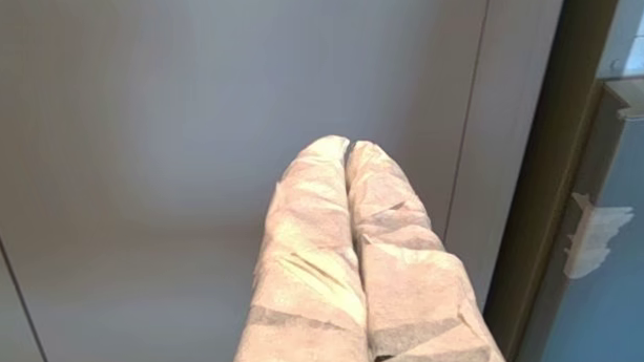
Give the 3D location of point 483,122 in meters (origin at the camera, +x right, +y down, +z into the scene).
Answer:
(0.153, -0.055, 0.664)

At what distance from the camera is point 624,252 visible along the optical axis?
68.9 centimetres

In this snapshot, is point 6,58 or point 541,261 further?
point 541,261

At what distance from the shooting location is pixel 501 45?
611 millimetres

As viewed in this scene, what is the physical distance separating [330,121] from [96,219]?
0.242m

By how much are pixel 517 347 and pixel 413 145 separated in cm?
31.9

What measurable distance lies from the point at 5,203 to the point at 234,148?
0.706ft

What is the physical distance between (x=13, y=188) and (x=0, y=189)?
0.035 ft

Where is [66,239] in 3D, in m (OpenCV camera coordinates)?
(-0.249, 0.058, 0.651)

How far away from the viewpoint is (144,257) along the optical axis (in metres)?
0.686

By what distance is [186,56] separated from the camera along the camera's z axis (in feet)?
1.816

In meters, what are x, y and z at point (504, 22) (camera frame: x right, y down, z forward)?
(0.154, -0.134, 0.597)

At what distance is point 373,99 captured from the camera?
61.3 centimetres

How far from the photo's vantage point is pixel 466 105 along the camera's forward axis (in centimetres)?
64.6

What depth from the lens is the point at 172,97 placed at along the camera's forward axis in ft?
1.887

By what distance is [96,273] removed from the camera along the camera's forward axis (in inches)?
27.09

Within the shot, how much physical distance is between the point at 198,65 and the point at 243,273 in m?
0.258

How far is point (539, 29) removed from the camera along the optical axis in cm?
61.2

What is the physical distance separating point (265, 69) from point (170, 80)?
0.259 feet

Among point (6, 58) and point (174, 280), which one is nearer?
point (6, 58)
